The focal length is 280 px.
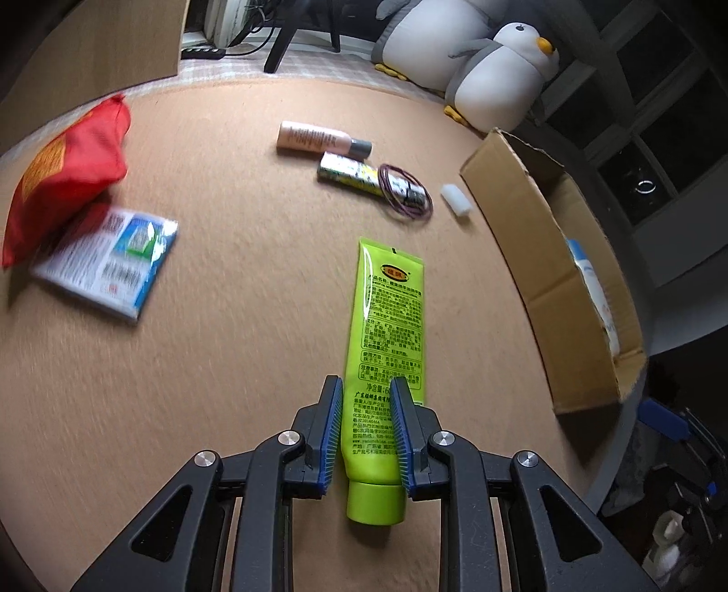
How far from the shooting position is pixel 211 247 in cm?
13.2

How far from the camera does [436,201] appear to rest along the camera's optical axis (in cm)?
21.6

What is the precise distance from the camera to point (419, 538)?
0.114 m

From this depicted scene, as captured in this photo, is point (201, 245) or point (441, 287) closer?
point (201, 245)

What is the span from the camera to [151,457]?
0.279ft

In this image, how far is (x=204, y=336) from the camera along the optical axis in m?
0.116

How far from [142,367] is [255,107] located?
0.224m

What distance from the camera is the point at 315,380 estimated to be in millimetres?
130

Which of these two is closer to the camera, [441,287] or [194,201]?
[194,201]

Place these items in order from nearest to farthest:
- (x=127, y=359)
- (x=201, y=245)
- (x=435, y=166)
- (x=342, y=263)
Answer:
(x=127, y=359) → (x=201, y=245) → (x=342, y=263) → (x=435, y=166)

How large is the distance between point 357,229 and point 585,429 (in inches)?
11.24

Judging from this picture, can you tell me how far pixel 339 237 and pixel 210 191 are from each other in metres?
0.088

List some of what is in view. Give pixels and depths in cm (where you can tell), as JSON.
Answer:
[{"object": "red snack bag", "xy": [68, 169]}, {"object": "green tube", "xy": [387, 346], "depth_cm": 13.8}, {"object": "purple hair tie", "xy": [405, 194]}, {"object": "small white cylinder", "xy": [455, 203], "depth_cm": 21.3}, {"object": "patterned pack", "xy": [360, 176], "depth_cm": 17.9}, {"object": "tan mat", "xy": [228, 273], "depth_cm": 13.1}]

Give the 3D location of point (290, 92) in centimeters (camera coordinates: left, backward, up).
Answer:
(7.6, -21.2, 21.9)

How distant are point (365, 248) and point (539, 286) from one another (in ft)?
0.470

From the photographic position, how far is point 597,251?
0.254 meters

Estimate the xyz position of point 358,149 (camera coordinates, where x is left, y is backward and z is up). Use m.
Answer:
(0.006, -0.188, 0.122)

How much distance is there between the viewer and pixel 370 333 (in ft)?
0.453
